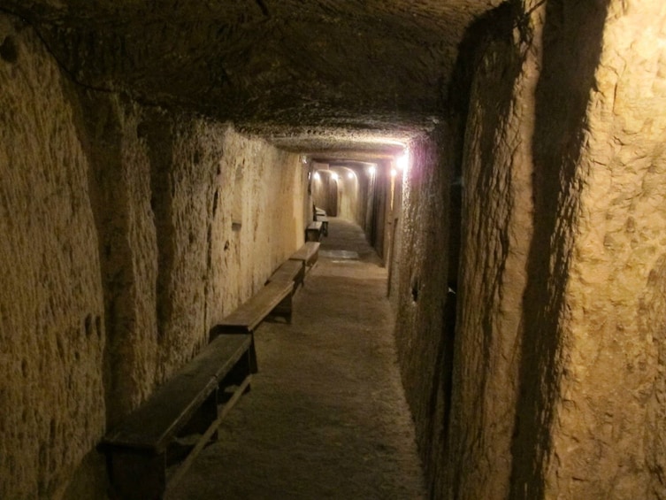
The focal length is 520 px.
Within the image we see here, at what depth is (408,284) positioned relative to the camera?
472cm

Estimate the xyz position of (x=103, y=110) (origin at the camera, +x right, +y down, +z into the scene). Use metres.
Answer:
(-1.08, -0.66, 2.46)

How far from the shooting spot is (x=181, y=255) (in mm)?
3555

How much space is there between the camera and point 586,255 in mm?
1257

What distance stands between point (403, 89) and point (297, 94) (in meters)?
0.64

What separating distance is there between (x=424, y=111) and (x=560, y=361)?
6.91ft

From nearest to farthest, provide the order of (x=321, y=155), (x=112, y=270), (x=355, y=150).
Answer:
(x=112, y=270) → (x=355, y=150) → (x=321, y=155)

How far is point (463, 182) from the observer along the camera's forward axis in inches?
88.7

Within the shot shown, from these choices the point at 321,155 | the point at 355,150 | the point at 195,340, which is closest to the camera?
the point at 195,340

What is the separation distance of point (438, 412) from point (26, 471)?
189 centimetres

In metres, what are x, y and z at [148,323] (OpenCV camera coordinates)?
(-1.07, 0.43, 3.01)

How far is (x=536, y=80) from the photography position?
4.99 feet

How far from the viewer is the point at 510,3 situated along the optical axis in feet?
5.25

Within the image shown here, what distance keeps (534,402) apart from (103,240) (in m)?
2.10

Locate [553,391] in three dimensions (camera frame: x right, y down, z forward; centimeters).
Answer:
(57, 36, 134)

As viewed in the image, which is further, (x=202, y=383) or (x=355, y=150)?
(x=355, y=150)

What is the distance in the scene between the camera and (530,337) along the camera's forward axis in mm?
1546

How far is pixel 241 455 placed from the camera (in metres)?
3.31

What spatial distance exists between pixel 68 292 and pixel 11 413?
548 mm

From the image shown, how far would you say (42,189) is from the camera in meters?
2.02

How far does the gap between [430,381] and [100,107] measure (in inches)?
90.7

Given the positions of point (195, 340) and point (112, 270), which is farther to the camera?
point (195, 340)

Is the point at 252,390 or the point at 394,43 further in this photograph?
the point at 252,390
